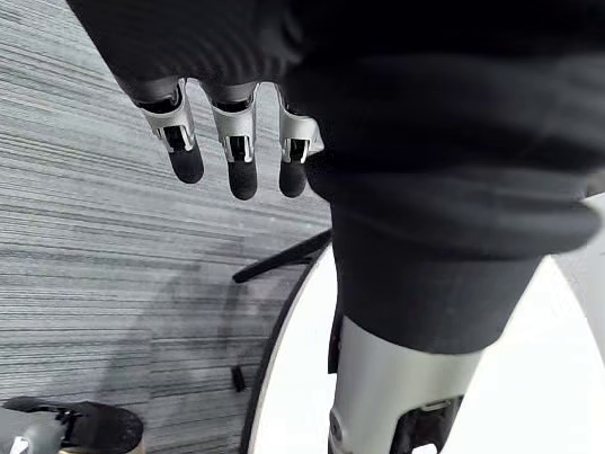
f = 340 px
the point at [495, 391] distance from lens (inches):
16
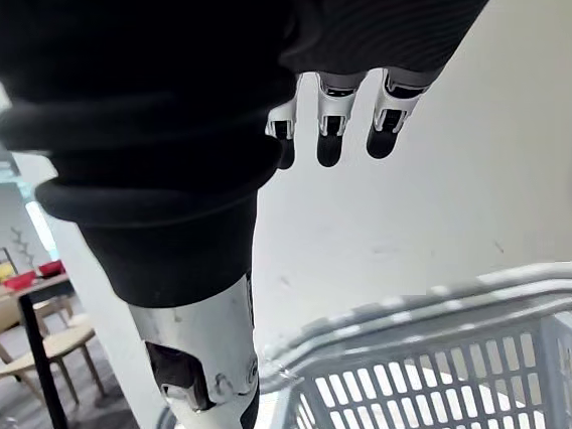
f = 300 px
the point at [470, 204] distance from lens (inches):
22
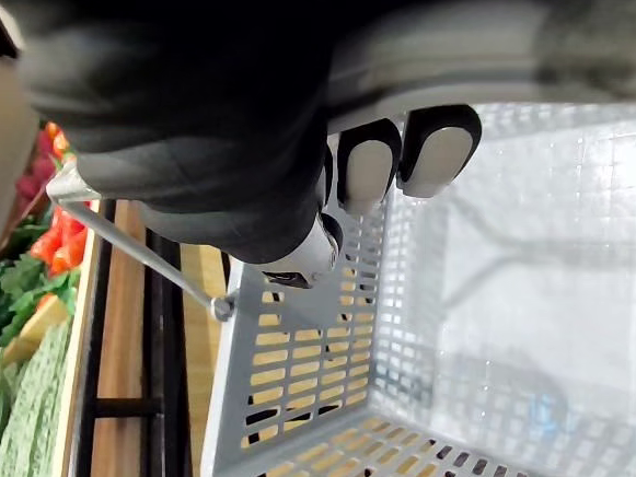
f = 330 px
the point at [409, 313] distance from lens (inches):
13
